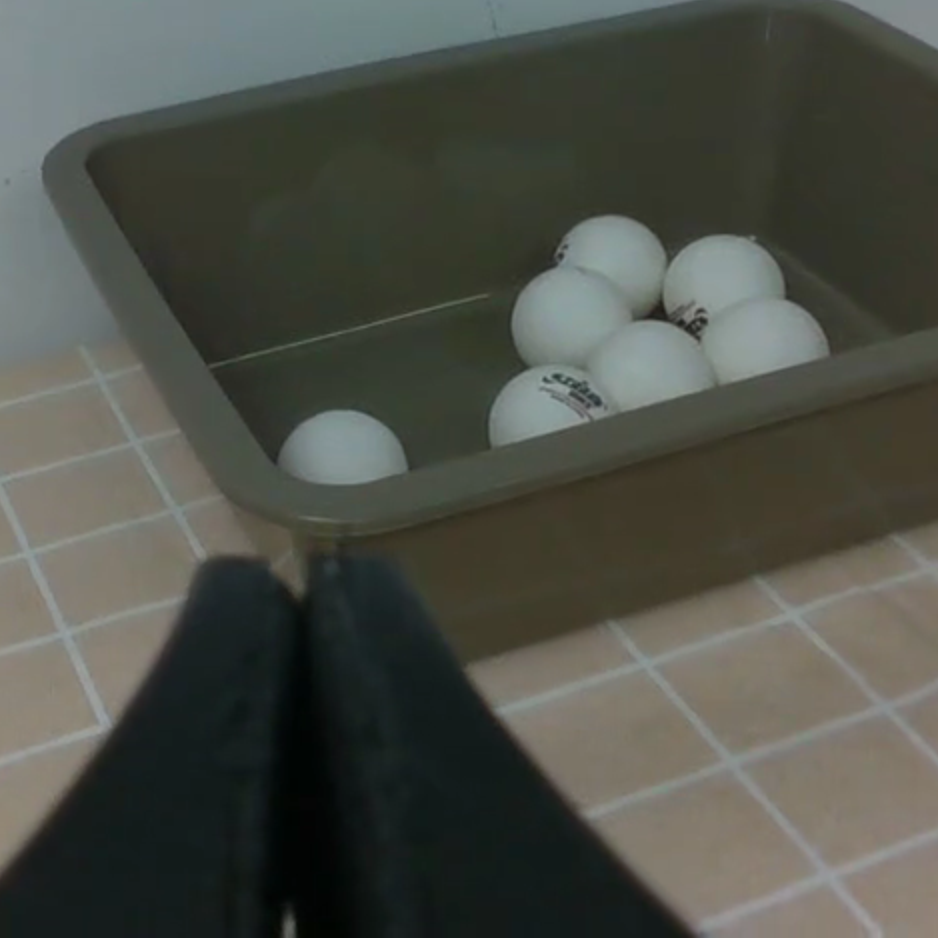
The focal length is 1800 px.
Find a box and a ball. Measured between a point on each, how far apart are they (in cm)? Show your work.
Box: at (319, 221), depth ≈ 63.6 cm
Ball: at (613, 245), depth ≈ 63.5 cm
Difference across the image ≈ 10.4 cm
Depth difference = 63.6 - 63.5 = 0.1 cm
Total distance = √(difference across the image² + depth difference²) = √(10.4² + 0.1²) = 10.4 cm
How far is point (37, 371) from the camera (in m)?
0.645
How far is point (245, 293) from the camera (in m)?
0.637
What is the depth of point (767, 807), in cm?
46.2
